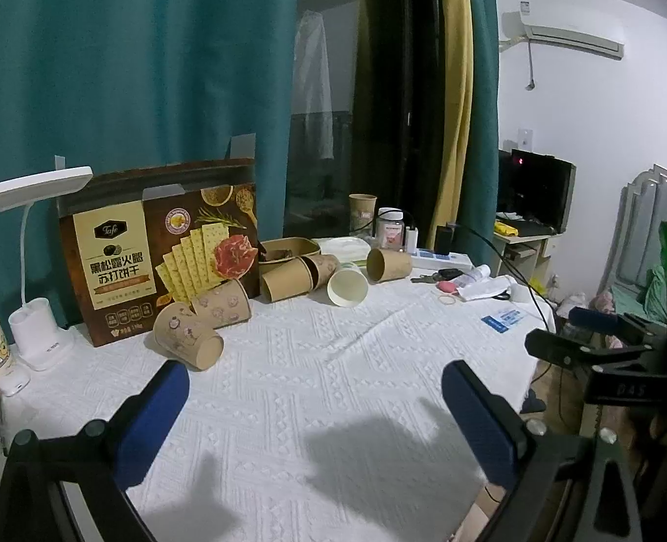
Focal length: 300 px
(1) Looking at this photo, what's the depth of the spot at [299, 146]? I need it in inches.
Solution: about 55.3in
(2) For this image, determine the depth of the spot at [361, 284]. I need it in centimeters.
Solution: about 54.3cm
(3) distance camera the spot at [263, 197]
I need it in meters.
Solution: about 0.623m
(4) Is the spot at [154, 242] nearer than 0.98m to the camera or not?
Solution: yes
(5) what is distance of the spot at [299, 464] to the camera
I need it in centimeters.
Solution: about 25.6cm
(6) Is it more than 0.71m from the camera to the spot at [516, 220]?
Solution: yes
